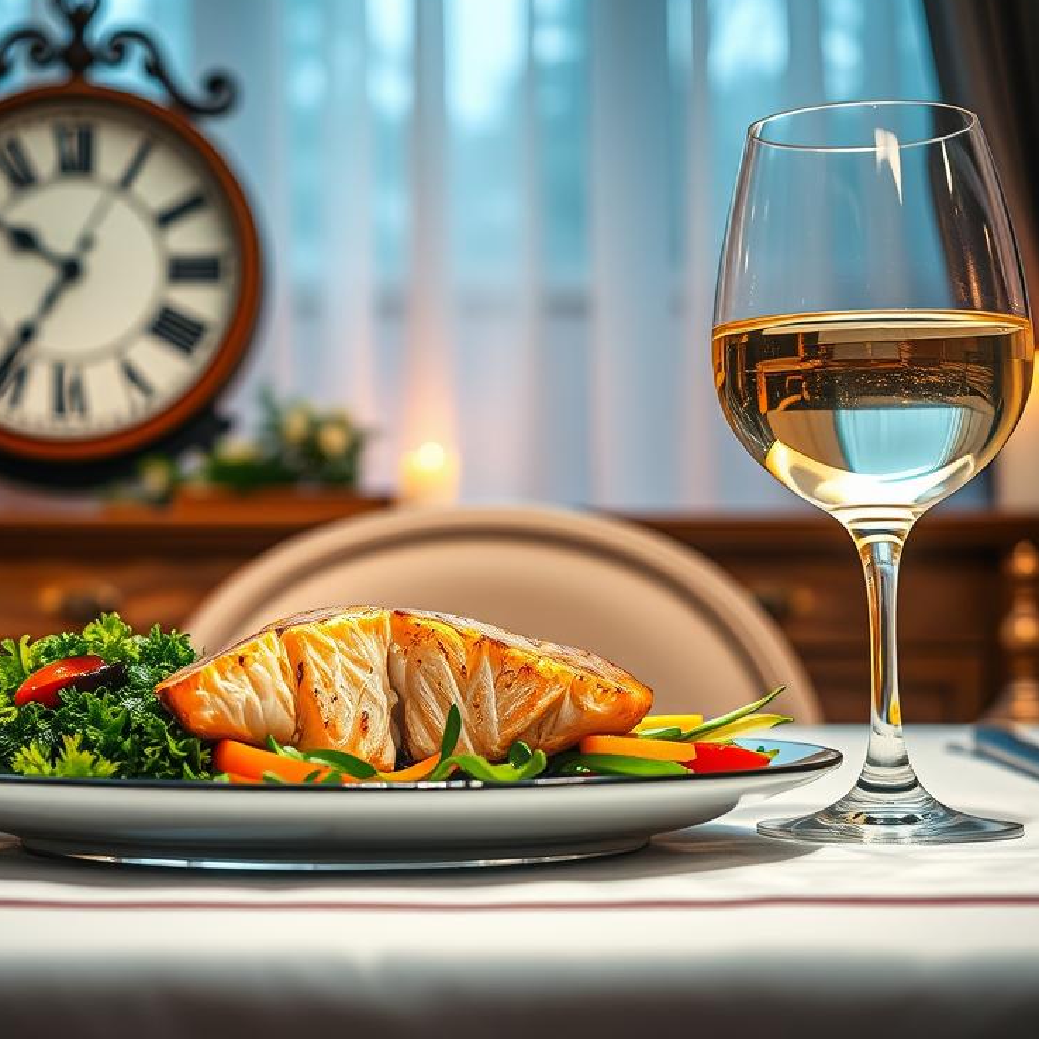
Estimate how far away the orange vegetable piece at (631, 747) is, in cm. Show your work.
Endpoints: (580, 743), (697, 753)
Actual size ≈ 3.4 cm
Size in the image = √((697 - 580)² + (753 - 743)²) = 117 px
Focal length ≈ 1630 px
Depth = focal length × actual size / size in the image = 1630 × 3.4 / 117 = 47.4 cm
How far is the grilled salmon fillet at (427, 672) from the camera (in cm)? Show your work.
Endpoints: (166, 678), (648, 712)
Actual size ≈ 13.5 cm
Size in the image = √((648 - 166)² + (712 - 678)²) = 483 px
Depth = focal length × actual size / size in the image = 1630 × 13.5 / 483 = 45.6 cm
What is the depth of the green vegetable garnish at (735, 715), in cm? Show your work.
Endpoints: (681, 738), (787, 690)
Actual size ≈ 3.9 cm
Size in the image = √((787 - 681)² + (738 - 690)²) = 116 px
Depth = focal length × actual size / size in the image = 1630 × 3.9 / 116 = 54.8 cm
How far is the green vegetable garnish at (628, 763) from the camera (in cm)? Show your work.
Endpoints: (550, 765), (686, 768)
Actual size ≈ 3.8 cm
Size in the image = √((686 - 550)² + (768 - 765)²) = 136 px
Depth = focal length × actual size / size in the image = 1630 × 3.8 / 136 = 45.5 cm
